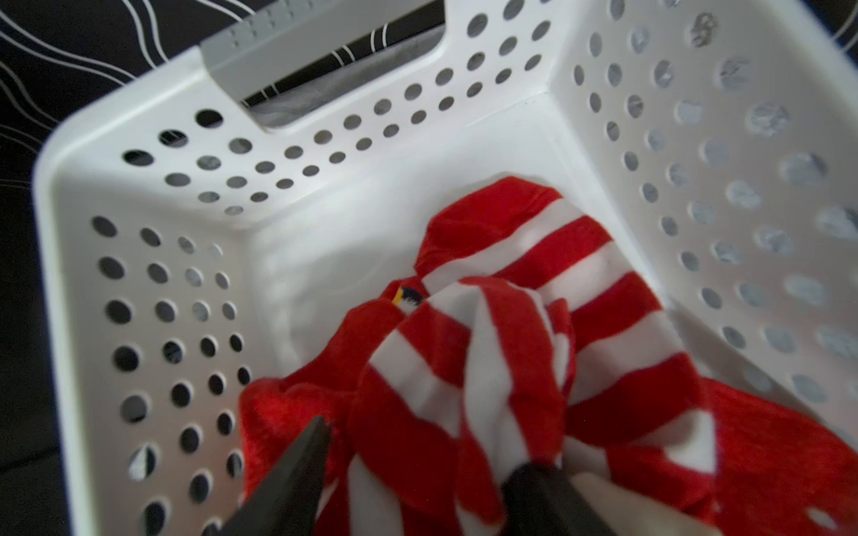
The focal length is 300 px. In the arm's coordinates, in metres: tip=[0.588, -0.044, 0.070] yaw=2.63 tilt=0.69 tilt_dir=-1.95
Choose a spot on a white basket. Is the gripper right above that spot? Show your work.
White basket: at (314, 246)
Going straight down, the gripper lands at: (418, 434)
Error right in the picture ≈ -0.063 m
Error up in the picture ≈ 0.073 m
Picture right, in the arm's axes = (cos(yaw), sin(yaw)) = (cos(2.63), sin(2.63)) = (-0.872, 0.490)
Picture up, in the arm's axes = (-sin(yaw), cos(yaw)) = (-0.490, -0.872)
Move = error right × picture right + error up × picture up = -0.063 × (-0.872, 0.490) + 0.073 × (-0.490, -0.872) = (0.019, -0.095) m
Goal = tip + move = (0.588, -0.044) + (0.019, -0.095) = (0.607, -0.139) m
Length of the move = √(0.019² + (-0.095)²) = 0.097 m
Lined up (within 0.02 m)? 0.097 ≥ 0.02, so no
